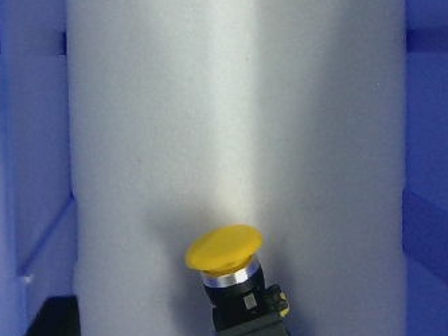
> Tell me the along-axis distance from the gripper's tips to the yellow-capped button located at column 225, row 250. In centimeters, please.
13.7 cm
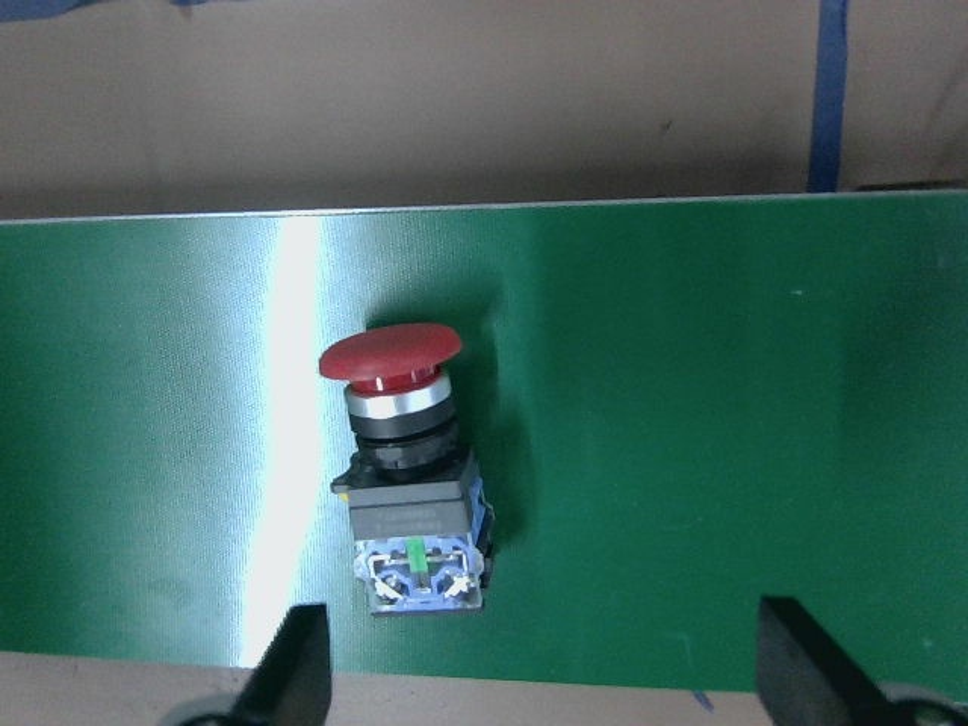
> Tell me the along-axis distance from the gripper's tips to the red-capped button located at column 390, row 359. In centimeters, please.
2.3 cm
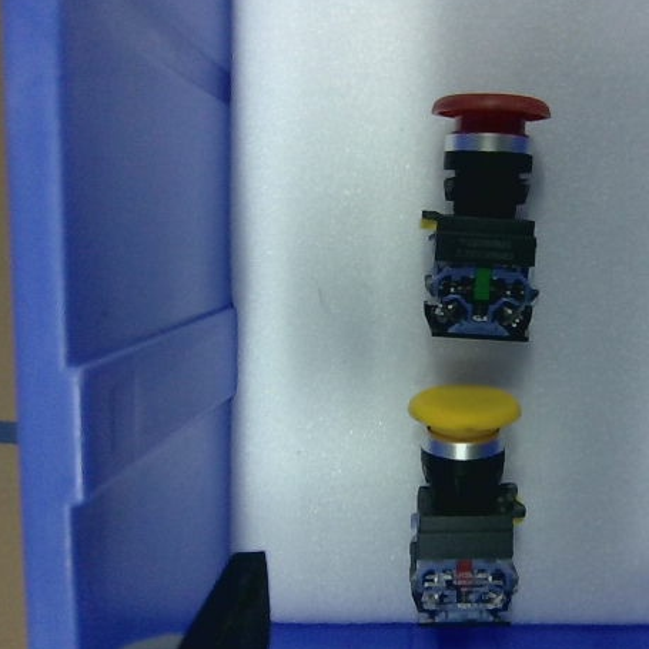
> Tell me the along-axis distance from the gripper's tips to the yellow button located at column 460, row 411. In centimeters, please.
6.3 cm
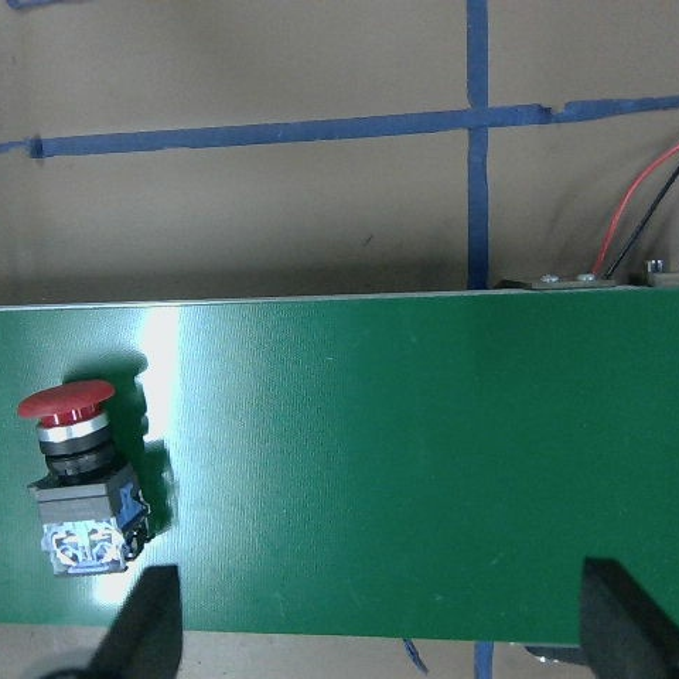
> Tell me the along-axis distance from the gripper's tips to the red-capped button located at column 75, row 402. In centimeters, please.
11.7 cm
